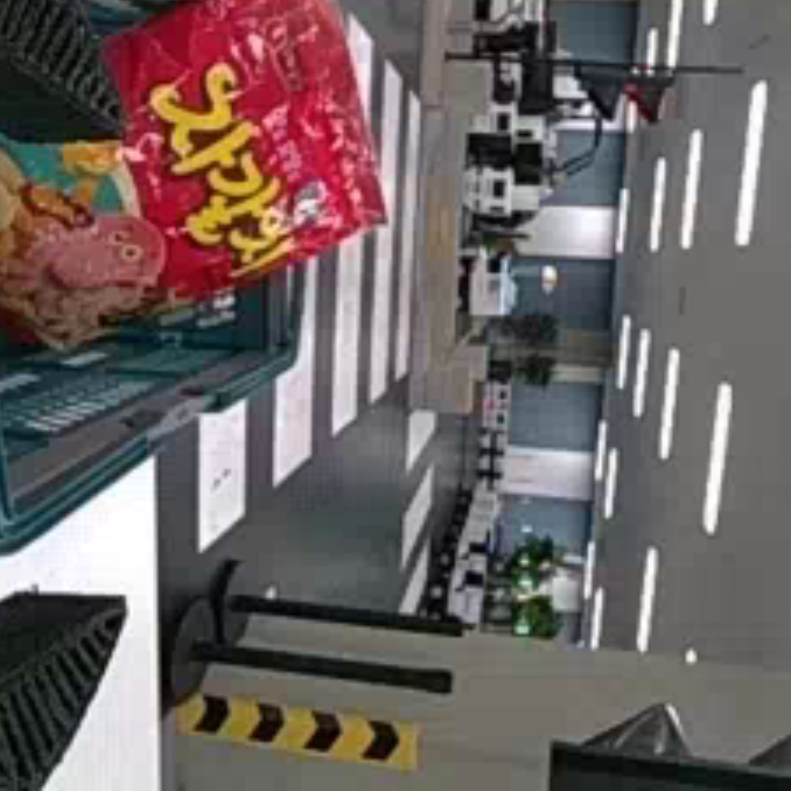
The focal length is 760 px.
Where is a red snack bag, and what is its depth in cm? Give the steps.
Location: (250, 159)
Edge pixels: (123, 157), (357, 95)
Apparent size = √((357 - 123)² + (157 - 95)²) = 242 px
Real size ≈ 12.6 cm
Depth = focal length × real size / apparent size = 760 × 12.6 / 242 = 39.6 cm
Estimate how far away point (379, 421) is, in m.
5.560
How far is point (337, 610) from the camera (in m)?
2.806
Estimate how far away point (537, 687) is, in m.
2.740
